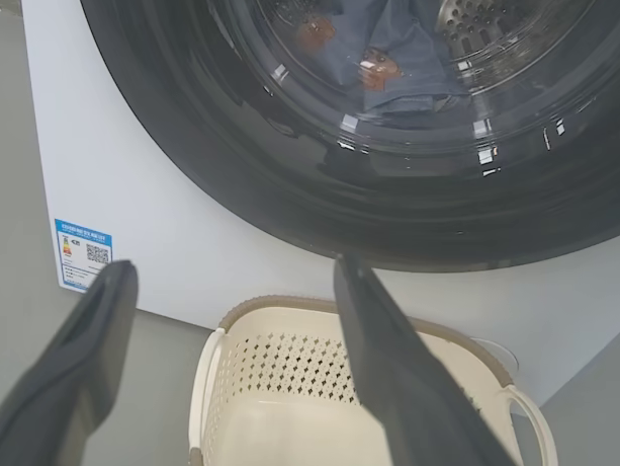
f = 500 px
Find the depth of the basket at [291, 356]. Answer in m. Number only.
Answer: 0.536
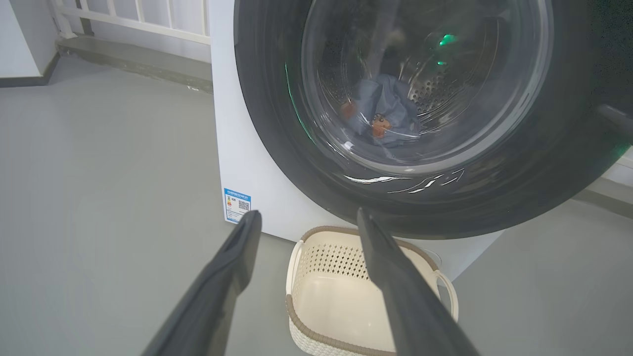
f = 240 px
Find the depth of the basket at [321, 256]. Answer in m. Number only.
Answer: 0.535
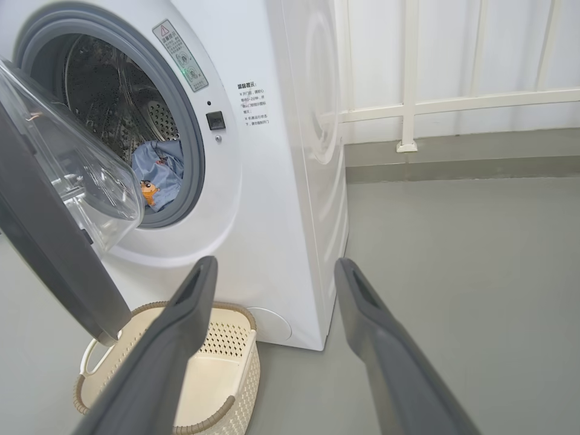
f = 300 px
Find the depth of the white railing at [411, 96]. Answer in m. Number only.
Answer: 1.043
